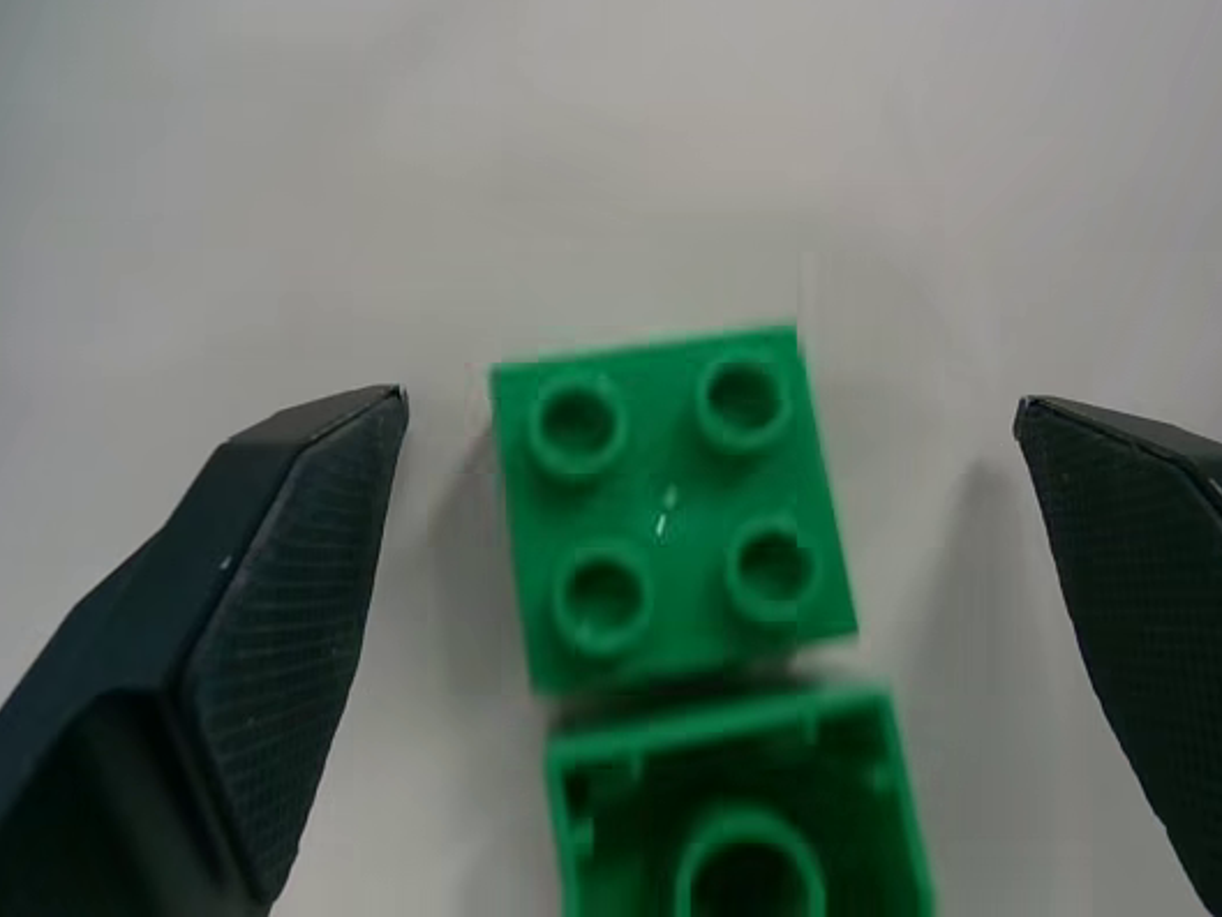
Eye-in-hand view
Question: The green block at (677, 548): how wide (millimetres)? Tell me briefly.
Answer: The physical width of the green block at (677, 548) comes out to 31 mm.

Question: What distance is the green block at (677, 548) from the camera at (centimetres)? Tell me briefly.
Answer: Looking through the camera, the green block at (677, 548) is about 8.8 cm away.

